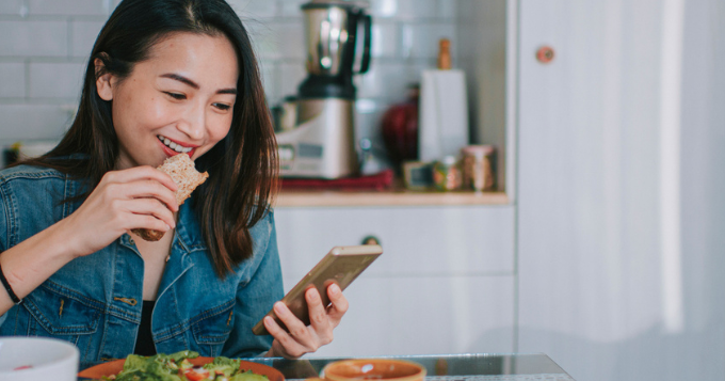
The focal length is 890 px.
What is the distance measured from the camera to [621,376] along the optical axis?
7.94 feet

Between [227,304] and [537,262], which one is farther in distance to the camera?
[537,262]

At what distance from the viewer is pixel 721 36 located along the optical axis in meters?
2.38

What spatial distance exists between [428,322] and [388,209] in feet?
1.06

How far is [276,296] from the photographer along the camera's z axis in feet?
5.06

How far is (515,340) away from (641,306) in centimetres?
35

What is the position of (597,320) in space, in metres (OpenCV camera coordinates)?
(0.63, 0.35, 2.40)

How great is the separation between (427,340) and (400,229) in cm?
31

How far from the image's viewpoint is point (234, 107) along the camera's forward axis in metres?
1.50

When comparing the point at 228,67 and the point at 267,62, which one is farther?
the point at 267,62

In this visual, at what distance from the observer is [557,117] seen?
2.37 meters

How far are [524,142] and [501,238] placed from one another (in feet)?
0.86

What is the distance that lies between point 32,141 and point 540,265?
62.6 inches

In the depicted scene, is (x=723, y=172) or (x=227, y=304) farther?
(x=723, y=172)

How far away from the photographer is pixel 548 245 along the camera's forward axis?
2383 mm

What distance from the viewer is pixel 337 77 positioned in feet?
8.28

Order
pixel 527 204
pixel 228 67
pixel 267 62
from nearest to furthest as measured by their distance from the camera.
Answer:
pixel 228 67
pixel 527 204
pixel 267 62

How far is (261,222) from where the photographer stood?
1.56m

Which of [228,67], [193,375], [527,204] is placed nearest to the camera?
[193,375]

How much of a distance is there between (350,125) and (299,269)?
460 mm

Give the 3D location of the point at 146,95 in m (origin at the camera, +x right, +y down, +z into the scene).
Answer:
(-0.34, -0.15, 1.38)

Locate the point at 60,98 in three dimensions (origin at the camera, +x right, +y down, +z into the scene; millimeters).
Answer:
(-944, -286, 2752)

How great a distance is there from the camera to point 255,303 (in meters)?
1.50
